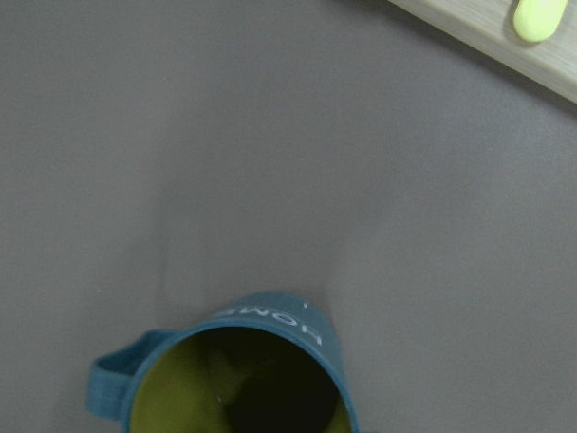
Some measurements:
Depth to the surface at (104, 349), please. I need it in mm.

253 mm.

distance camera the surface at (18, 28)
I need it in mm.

260 mm.

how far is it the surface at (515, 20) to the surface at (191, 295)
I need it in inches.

8.9 in.

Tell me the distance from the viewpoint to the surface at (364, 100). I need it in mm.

248 mm.

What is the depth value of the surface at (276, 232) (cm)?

24.9 cm.

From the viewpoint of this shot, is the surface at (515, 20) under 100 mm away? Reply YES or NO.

NO.

